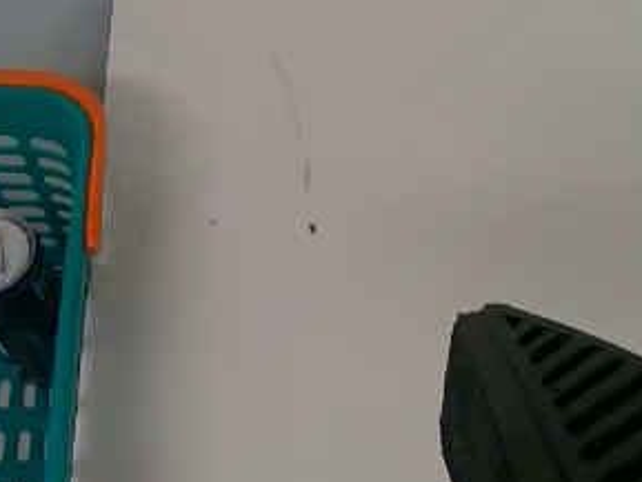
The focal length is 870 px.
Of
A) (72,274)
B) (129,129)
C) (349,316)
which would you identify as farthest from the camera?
(129,129)

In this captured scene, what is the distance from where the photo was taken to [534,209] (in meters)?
0.514

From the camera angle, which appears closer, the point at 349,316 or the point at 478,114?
the point at 349,316

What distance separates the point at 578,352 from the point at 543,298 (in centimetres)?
39.4

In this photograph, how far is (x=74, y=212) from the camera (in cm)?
43.1

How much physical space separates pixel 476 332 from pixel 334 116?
0.436m

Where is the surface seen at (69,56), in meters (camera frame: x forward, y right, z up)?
(0.684, -0.202, 0.148)

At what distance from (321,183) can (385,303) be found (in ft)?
0.278

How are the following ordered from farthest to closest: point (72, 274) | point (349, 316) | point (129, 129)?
point (129, 129), point (349, 316), point (72, 274)

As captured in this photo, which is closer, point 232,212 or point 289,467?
point 289,467

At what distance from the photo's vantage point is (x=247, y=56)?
56.0cm

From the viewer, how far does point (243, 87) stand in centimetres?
54.9

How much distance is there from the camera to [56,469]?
37.0 cm

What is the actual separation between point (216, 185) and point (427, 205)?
12.5 cm

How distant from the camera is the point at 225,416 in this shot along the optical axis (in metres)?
0.450

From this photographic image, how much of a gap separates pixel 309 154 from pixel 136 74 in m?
0.126

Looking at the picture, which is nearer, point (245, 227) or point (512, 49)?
point (245, 227)

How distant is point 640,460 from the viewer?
0.289ft

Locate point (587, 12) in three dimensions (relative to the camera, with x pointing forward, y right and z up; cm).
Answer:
(58.6, 17.5, 15.1)

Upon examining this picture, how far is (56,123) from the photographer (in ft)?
1.639

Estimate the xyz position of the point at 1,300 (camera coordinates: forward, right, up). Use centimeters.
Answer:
(46.9, -17.8, -3.3)

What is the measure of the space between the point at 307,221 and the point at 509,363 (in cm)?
40.1

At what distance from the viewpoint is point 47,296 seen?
1.642 feet
